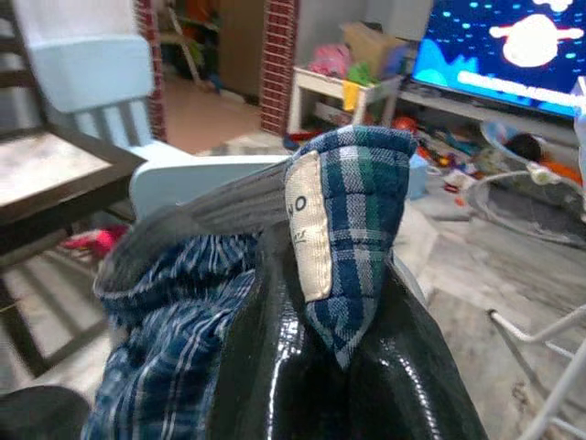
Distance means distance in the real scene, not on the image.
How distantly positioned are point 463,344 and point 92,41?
139.7cm

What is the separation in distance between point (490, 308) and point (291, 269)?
4.275 feet

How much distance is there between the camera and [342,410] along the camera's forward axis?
6.0cm

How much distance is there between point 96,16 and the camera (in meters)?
1.077

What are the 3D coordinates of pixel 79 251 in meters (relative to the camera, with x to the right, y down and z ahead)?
(-0.704, 0.101, 1.200)

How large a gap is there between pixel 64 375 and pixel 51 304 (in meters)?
0.231

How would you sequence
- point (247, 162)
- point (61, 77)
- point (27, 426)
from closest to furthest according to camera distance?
point (247, 162) → point (27, 426) → point (61, 77)

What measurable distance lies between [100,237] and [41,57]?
0.522 meters

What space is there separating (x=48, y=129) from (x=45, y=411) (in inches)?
27.17

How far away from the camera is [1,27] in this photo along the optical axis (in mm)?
903

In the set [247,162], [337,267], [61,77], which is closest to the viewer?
[337,267]

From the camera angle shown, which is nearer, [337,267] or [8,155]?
[337,267]

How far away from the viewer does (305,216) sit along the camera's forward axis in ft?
0.213

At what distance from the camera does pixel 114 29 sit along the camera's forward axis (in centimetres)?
113.7

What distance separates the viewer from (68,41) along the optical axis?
3.357 feet

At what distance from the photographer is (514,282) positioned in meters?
1.302

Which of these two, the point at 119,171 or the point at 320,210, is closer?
the point at 320,210

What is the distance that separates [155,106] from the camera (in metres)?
1.317

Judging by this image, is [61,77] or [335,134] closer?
[335,134]

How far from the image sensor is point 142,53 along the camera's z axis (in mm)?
1188

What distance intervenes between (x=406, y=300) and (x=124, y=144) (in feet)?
4.336

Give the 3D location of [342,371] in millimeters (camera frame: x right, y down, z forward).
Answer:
(8, 24, 60)

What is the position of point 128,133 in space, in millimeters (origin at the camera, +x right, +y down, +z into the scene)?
(-554, -290, 1225)
